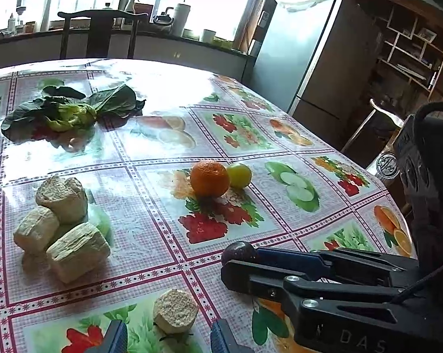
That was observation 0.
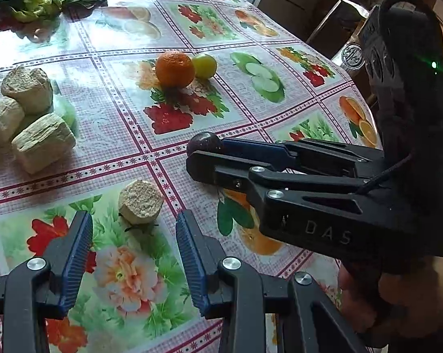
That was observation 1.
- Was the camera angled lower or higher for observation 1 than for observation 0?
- lower
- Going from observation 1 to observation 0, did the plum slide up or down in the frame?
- down
